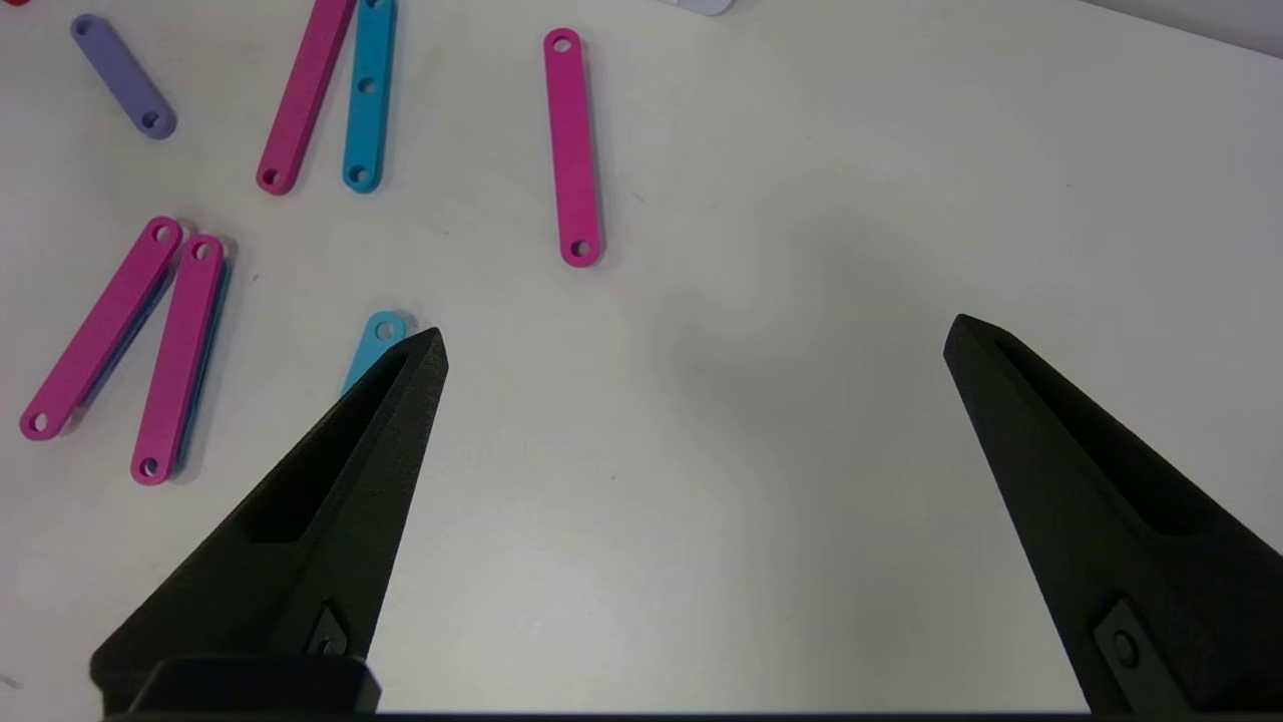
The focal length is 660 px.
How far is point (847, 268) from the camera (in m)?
0.334
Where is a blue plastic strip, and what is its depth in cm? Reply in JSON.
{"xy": [358, 161], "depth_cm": 34.4}
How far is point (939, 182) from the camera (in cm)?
34.0
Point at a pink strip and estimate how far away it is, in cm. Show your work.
Pixel: (126, 294)
Endpoints: (32, 439), (176, 220)
Size in the image = √((176 − 32)² + (439 − 220)²) = 262 px
Physical size ≈ 13.0 cm
Depth = focal length × physical size ÷ size in the image = 660 × 13.0 ÷ 262 = 32.7 cm
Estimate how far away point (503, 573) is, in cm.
31.6
